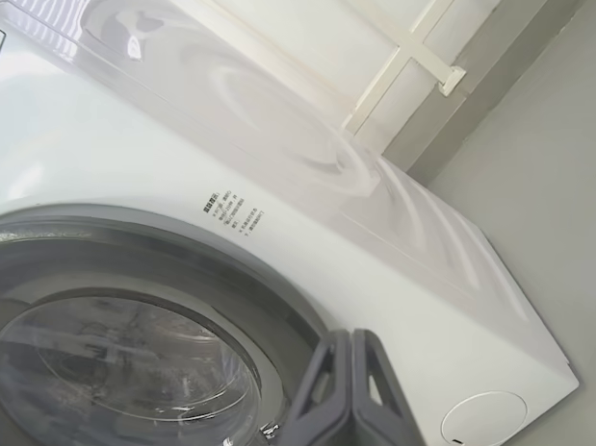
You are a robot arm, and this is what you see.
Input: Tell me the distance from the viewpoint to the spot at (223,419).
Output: 58.2 cm
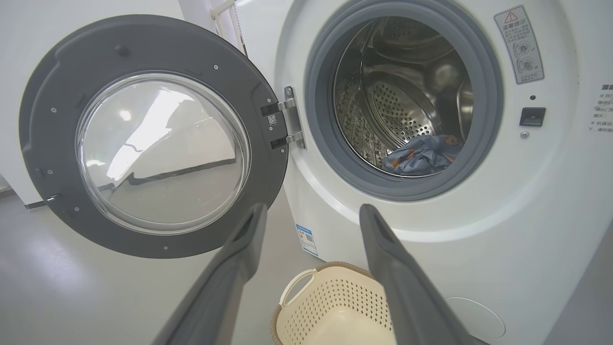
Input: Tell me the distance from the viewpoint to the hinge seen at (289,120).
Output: 53.1 cm
